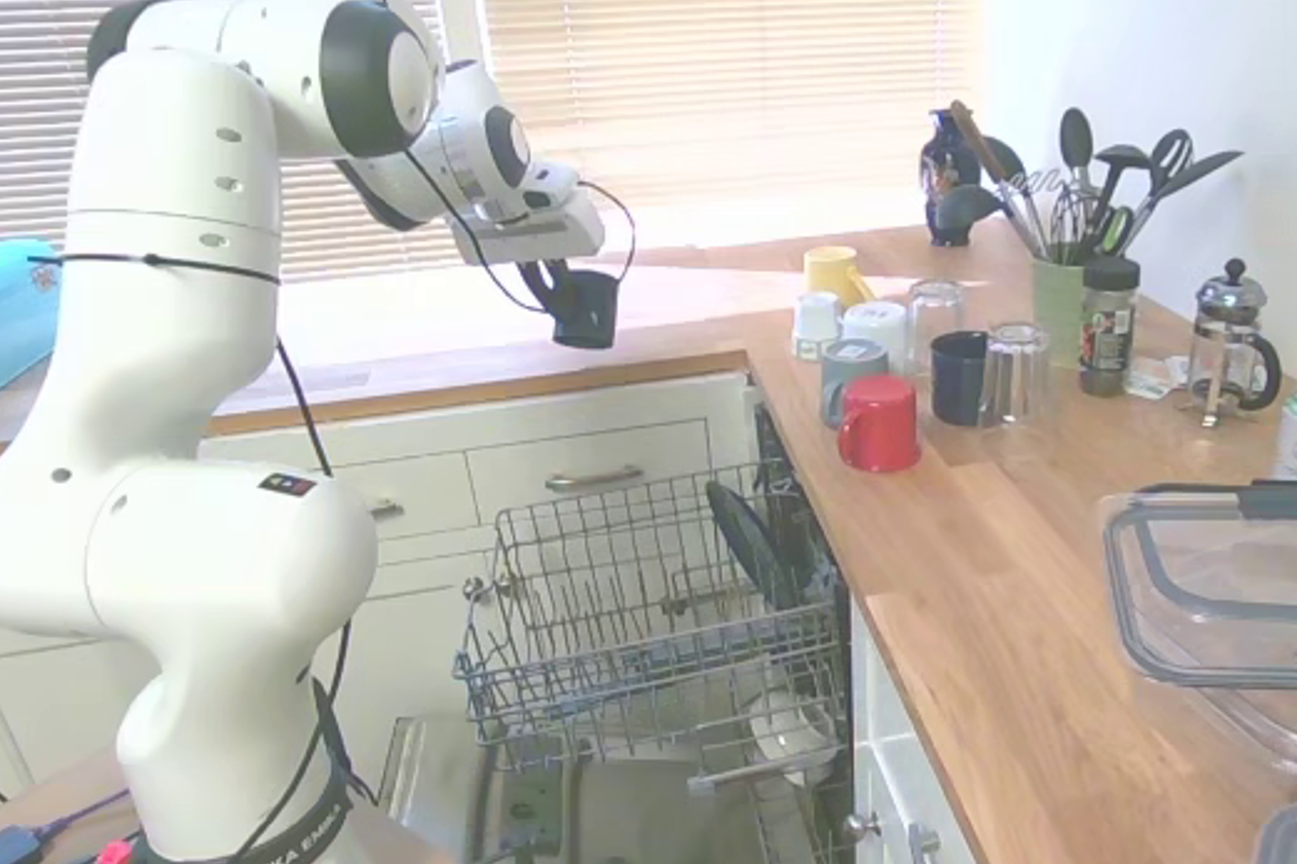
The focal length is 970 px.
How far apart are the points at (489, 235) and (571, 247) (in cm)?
11.2
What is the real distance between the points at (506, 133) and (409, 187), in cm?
11.7
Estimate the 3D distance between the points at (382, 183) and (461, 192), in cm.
8.3
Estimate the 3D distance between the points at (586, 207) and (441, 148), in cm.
20.3
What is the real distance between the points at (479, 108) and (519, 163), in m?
0.07
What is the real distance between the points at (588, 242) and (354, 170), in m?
0.31
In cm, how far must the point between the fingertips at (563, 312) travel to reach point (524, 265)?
8.8
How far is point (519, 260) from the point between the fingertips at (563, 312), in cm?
9.7
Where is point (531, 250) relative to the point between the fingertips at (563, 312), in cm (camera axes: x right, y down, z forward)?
-2.1, -7.2, -8.5
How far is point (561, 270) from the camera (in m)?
1.26
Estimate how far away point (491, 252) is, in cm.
124.5
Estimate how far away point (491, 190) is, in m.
1.06
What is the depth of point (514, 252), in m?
1.24
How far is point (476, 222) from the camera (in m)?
1.22
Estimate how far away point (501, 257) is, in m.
1.25
